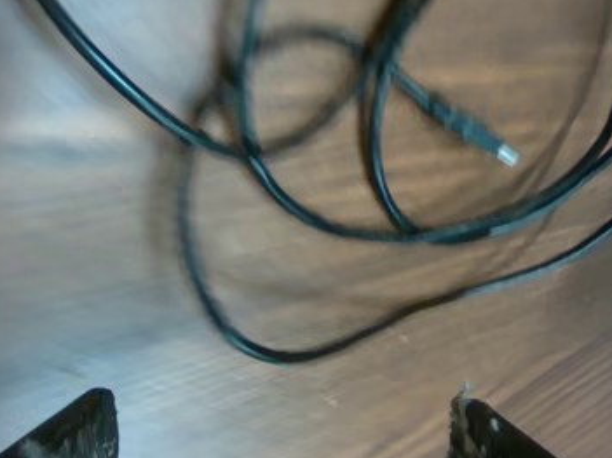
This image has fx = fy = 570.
In the actual world, the point at (x=440, y=2) is how far from the point at (x=558, y=408) (mm)? No need to be exact.
Answer:
238
If I'm looking through this camera, how far away is the point at (x=440, y=2) (mm)? No need to be exact.
Answer:
219
Which one is more distant from the lens: the point at (x=454, y=352) or the point at (x=558, y=408)?
Answer:
point at (x=558, y=408)
closer one? the point at (x=394, y=201) / the point at (x=88, y=340)
Answer:
point at (x=88, y=340)
From the camera's point of view, is the point at (x=241, y=164) or the point at (x=403, y=265) farther away?
Answer:
point at (x=403, y=265)
